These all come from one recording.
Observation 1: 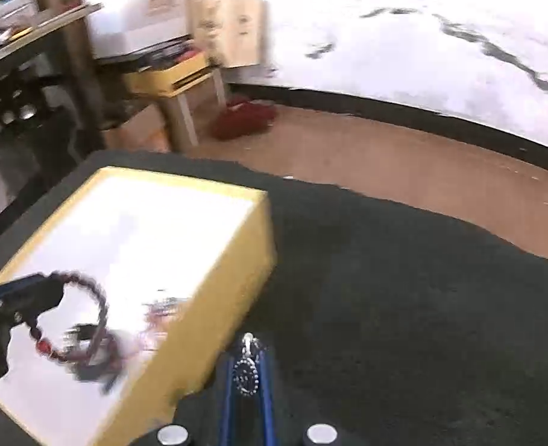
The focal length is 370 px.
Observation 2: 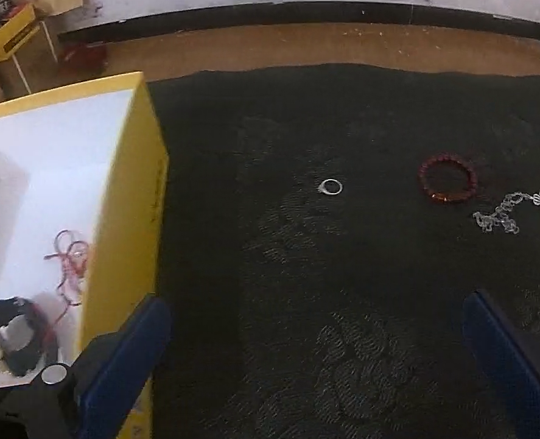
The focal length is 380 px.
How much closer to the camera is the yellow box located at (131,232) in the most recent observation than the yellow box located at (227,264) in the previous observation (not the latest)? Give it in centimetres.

8.4 cm.

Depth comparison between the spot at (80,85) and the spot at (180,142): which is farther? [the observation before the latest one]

The spot at (180,142).

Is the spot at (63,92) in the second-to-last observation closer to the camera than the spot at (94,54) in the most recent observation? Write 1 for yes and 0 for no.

1

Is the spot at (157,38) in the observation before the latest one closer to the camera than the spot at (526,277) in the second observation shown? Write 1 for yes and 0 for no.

0

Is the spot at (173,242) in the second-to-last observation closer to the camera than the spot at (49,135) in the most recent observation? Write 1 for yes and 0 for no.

0

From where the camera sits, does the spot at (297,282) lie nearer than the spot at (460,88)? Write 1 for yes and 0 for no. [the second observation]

1

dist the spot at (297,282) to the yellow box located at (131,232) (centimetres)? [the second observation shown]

13.2 cm.

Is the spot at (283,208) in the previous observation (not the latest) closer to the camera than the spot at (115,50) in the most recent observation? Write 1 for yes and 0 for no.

1

